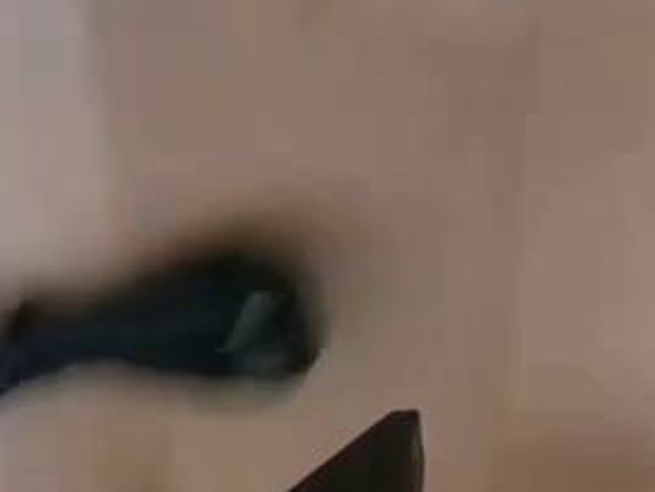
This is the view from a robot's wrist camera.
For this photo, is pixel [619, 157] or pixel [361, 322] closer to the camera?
pixel [619, 157]
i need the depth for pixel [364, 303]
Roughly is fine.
8 inches
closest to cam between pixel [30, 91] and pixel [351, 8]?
pixel [351, 8]
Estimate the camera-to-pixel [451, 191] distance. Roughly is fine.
7 inches
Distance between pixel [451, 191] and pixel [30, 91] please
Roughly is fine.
4 inches
